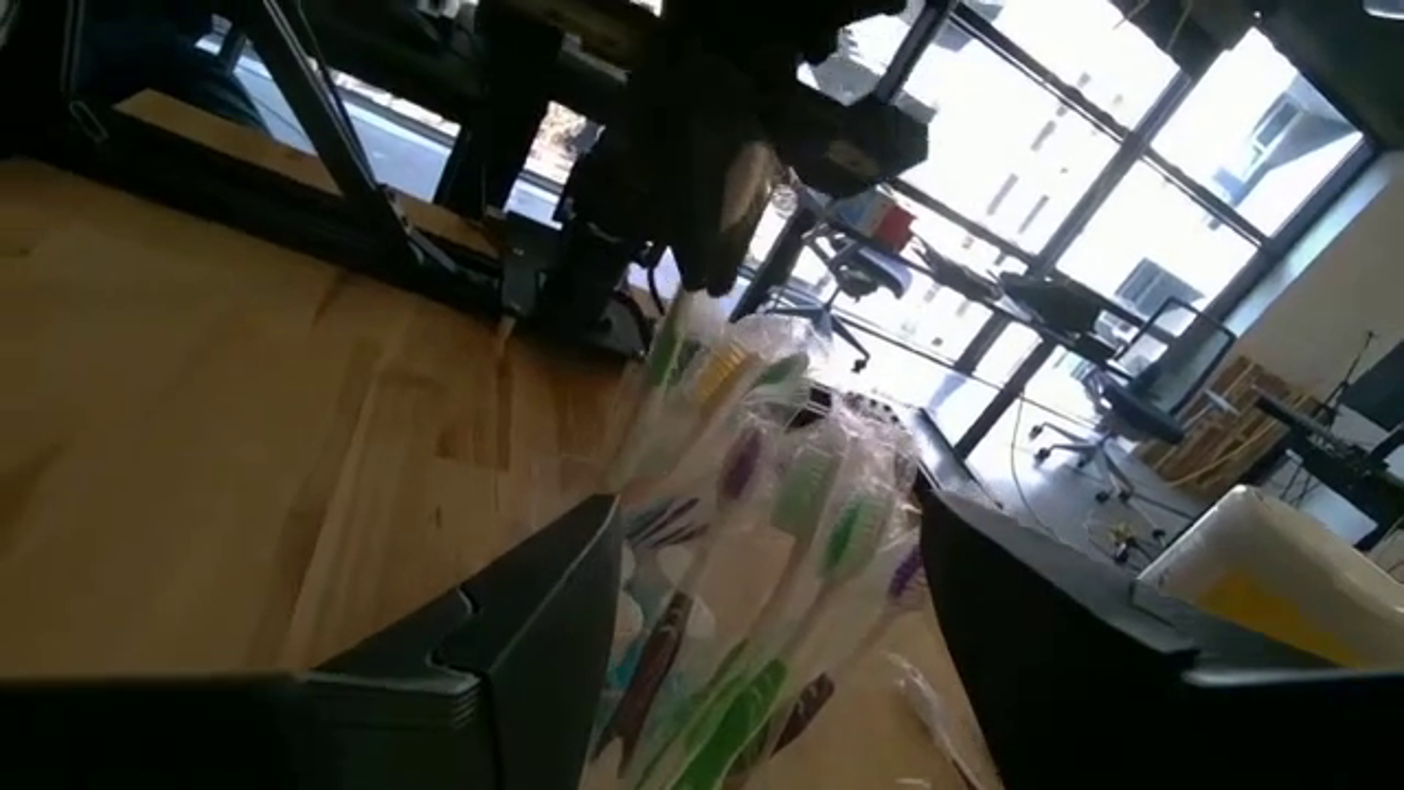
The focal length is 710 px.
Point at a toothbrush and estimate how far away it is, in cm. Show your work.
Location: (742, 459)
Edges: (619, 740), (759, 432)
Apparent size = sqrt((759 - 619)^2 + (740 - 432)^2) = 338 px
True size ≈ 10.9 cm
Depth = focal length * true size / apparent size = 710 * 10.9 / 338 = 22.9 cm
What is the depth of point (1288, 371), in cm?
408.6
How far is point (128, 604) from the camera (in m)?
0.256
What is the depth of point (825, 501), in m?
0.217
